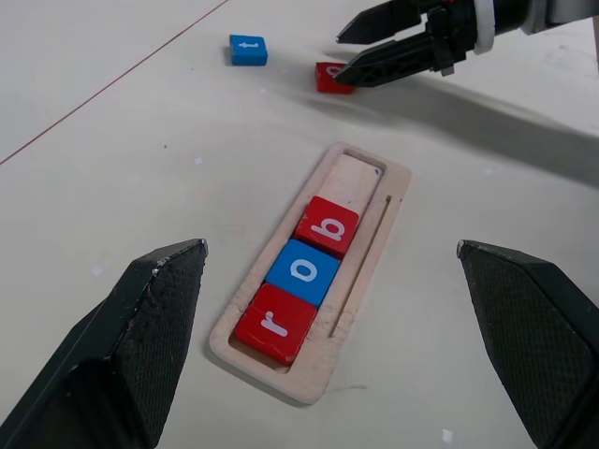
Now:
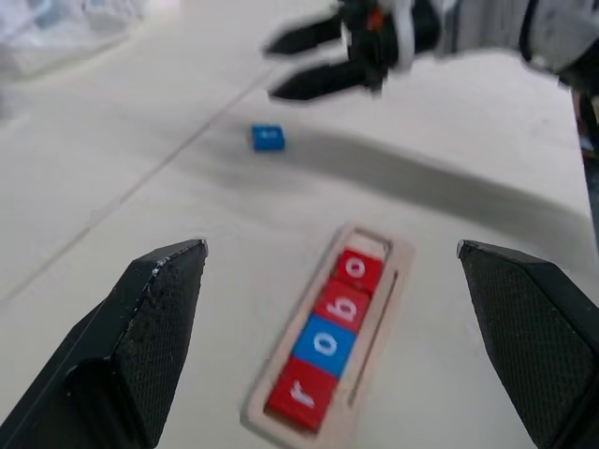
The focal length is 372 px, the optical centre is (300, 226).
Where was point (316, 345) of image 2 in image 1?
[293, 272]
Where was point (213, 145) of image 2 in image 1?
[184, 55]
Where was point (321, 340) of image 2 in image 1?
[299, 267]
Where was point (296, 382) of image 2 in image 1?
[268, 311]
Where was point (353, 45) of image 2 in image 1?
moved
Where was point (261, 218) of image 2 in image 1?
[236, 135]
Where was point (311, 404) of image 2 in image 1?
[284, 336]
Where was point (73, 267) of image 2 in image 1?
[10, 180]
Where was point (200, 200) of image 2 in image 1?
[166, 113]
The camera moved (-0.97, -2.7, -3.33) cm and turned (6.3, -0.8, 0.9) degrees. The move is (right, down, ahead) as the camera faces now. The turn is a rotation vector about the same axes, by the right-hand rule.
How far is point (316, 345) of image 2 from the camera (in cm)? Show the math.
Match in image 1: (293, 272)
Lens distortion: small
Without the rotation = (293, 272) rotated by (-6.3, 0.8, -0.9) degrees = (299, 314)
Shift in y = 314 - 345 = -31 px
Pixels from centre = 314 - 226 = 88 px
Depth = (focal length * move down - pixels from centre * move ahead) / shift = (372 * (-2.7) - 88 * (-3.33)) / (-31) = (-1004.4 - (-293.04)) / (-31) = -711.36 / (-31) = 22.9 cm
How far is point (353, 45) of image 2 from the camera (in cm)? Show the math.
Match in image 1: it moved, so can't triangulate
Depth by eye: about 26.4 cm
